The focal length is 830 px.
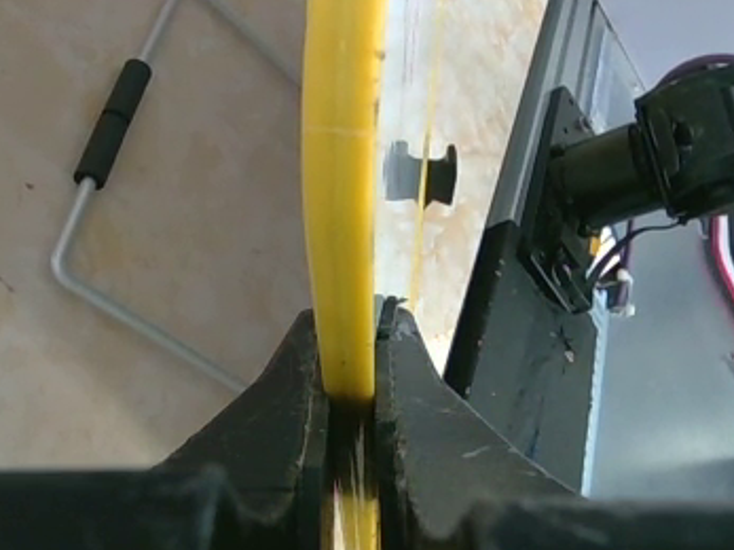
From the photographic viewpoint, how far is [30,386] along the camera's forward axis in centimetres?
23.7

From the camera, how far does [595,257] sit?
590mm

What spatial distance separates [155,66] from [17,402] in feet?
0.451

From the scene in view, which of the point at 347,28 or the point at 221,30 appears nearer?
the point at 347,28

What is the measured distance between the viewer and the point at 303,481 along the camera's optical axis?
0.076 metres

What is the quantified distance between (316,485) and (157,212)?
0.229m

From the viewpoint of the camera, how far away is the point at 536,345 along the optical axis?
1.620 feet

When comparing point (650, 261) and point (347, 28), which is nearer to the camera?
point (347, 28)

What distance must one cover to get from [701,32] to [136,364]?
0.704 m

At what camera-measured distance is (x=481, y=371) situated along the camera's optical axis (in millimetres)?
438

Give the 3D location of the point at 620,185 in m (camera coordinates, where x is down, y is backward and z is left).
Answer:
(-0.058, -0.530, -0.163)

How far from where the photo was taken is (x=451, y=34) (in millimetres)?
525

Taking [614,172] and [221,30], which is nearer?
[221,30]

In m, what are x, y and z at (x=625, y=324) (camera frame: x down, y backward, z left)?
(0.037, -0.630, -0.194)

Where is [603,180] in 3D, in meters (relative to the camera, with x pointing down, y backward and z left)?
(-0.062, -0.536, -0.154)

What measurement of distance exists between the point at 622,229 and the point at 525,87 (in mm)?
137

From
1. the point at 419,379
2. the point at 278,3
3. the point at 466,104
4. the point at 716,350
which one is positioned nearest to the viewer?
the point at 419,379

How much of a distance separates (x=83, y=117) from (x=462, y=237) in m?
0.246

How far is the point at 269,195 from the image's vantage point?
1.119ft

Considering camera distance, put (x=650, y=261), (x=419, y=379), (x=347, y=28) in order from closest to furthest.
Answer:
(x=347, y=28)
(x=419, y=379)
(x=650, y=261)

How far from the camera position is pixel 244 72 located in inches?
13.62

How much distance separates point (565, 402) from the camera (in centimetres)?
50.4

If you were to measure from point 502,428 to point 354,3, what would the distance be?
39.4 centimetres
